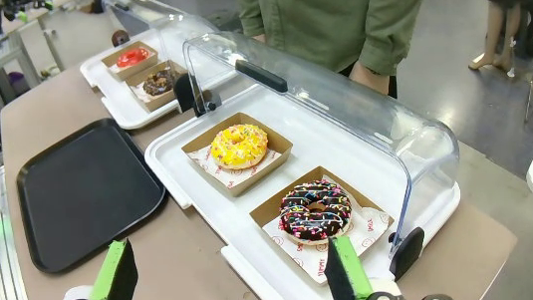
Looking at the sprinkled chocolate donut located at [316, 209] and the black tray located at [88, 187], the camera sits closer to the sprinkled chocolate donut.
A gripper closing on the sprinkled chocolate donut located at [316, 209] needs an opening of about 3.6 inches.
The yellow donut located at [238, 148] is roughly 3.6 inches across.
